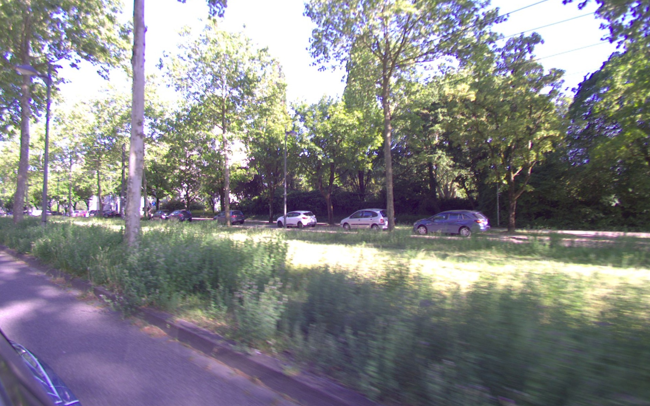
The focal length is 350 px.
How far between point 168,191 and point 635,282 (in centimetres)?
5740

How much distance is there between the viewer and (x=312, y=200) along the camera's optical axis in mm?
42058

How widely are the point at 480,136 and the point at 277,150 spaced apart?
21121 millimetres

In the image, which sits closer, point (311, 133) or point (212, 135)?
point (311, 133)

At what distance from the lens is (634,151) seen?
2053 cm

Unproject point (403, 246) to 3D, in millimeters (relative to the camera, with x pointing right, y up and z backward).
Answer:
(2808, -1508, -12497)

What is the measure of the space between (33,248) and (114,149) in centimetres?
3638

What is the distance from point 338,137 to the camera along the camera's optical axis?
88.2ft

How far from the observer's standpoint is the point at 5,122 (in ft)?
94.2

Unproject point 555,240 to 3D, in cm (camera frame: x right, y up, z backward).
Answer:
(770, -122, -1177)

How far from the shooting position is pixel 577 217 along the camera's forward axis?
83.1 feet

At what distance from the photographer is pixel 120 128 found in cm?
3381

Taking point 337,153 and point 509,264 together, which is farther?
point 337,153

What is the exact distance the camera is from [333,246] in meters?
12.8

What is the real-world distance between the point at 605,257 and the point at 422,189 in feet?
85.0

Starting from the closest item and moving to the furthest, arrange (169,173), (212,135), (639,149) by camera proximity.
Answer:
1. (639,149)
2. (212,135)
3. (169,173)

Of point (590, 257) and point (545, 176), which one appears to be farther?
point (545, 176)

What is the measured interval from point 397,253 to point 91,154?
40.6 m

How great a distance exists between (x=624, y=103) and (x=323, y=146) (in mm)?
19383

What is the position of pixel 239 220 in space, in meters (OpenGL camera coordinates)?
(-8.92, -1.79, -35.95)

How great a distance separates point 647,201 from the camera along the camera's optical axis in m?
23.0

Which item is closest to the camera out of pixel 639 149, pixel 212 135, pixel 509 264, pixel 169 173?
pixel 509 264

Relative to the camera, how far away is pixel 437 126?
94.0ft
